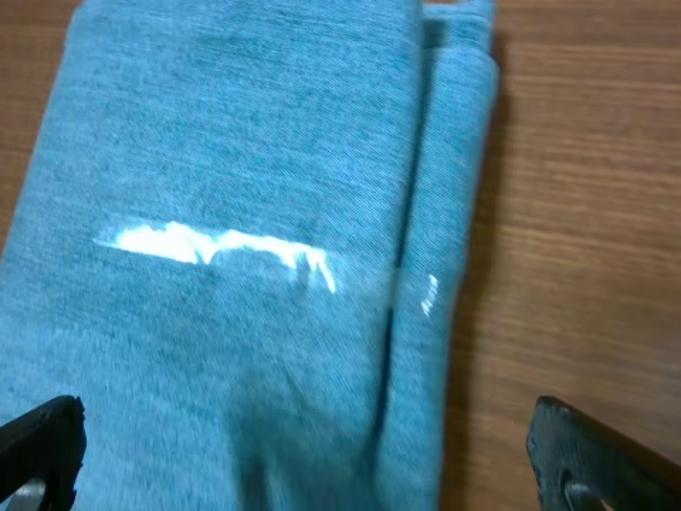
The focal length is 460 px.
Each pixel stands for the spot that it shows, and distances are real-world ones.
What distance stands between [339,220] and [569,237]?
0.289 feet

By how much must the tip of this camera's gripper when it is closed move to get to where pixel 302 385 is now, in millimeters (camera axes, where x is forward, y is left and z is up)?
(52, 5, -7)

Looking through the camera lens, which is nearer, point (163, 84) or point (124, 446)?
point (124, 446)

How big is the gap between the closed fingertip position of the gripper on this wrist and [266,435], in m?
0.06

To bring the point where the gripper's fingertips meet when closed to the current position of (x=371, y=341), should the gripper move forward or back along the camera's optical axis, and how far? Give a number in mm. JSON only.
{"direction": "forward", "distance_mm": 57}

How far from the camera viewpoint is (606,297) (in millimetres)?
170

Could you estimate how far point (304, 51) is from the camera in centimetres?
16.2

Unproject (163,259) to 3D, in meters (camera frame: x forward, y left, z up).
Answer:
(0.161, 0.063, -0.001)

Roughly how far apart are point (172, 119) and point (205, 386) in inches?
3.86

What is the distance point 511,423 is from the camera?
17.0 cm

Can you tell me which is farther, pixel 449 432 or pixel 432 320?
pixel 449 432

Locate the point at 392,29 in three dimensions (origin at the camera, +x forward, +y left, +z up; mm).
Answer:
(158, -17, 77)

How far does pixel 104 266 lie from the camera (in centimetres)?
16.5

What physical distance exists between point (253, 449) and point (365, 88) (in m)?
0.12

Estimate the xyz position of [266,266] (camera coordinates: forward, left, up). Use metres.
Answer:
(0.156, 0.025, -0.004)

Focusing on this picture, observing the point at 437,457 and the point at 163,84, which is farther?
the point at 163,84

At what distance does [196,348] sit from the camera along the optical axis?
152 mm

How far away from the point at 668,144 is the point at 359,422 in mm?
150

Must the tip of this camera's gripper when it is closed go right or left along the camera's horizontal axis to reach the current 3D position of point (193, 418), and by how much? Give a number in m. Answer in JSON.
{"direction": "left", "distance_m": 0.040}

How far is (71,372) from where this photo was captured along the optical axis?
0.515 ft

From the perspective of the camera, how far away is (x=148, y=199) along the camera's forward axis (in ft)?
0.55

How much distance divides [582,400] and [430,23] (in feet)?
0.48

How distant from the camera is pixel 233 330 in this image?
0.15 m

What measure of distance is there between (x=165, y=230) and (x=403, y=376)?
0.10 m

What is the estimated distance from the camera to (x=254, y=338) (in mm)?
151
